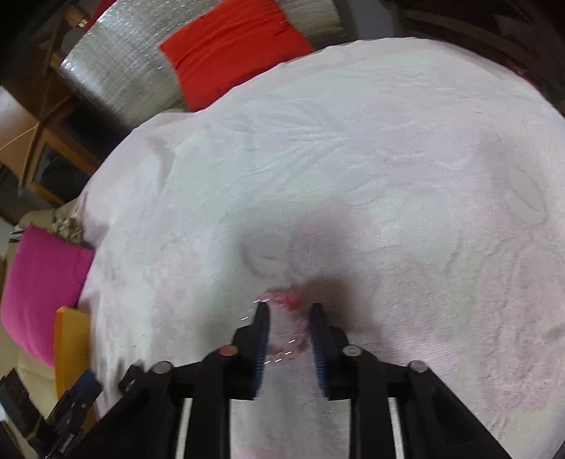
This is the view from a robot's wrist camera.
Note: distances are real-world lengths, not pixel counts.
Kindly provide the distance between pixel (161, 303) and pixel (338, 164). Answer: Roughly 212 mm.
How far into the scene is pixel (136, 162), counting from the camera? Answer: The camera is 402 mm from pixel (136, 162).
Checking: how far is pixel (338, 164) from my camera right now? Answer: Maybe 168 mm.
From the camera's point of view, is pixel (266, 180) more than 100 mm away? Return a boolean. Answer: True
